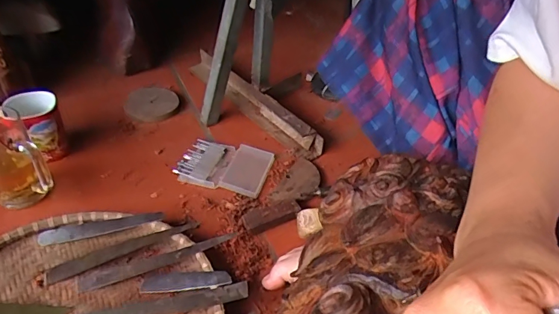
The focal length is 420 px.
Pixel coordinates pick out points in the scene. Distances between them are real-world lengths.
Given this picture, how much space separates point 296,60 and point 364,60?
0.39 metres

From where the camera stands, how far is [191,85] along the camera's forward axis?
34.42 inches

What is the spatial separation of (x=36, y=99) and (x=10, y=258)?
0.869 feet

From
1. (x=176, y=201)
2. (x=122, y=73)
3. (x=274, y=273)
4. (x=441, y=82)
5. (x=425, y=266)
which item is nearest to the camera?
(x=425, y=266)

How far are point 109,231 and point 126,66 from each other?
0.44 meters

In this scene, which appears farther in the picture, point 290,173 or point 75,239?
point 290,173

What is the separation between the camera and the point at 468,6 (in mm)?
394

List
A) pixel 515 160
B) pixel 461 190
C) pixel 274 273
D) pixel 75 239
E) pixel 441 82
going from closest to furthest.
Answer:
1. pixel 515 160
2. pixel 461 190
3. pixel 441 82
4. pixel 274 273
5. pixel 75 239

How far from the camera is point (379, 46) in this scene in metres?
0.48

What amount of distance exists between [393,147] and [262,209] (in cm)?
22.4

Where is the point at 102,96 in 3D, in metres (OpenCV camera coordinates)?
(-0.349, -0.119, 0.831)

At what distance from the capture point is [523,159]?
23.1cm

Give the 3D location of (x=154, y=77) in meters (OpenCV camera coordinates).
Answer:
(-0.266, -0.168, 0.899)

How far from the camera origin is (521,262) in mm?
149

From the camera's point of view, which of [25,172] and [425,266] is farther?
[25,172]

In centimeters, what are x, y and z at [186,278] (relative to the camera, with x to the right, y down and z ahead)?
(-11.1, 14.5, 50.4)

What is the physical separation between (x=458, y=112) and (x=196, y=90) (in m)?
0.58

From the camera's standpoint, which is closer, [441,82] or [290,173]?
[441,82]

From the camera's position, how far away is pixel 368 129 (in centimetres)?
47.5

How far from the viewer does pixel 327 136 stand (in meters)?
0.74

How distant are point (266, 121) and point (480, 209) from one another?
0.56 metres

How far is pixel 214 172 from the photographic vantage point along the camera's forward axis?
2.200 ft

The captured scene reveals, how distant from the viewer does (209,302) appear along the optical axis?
47.6cm
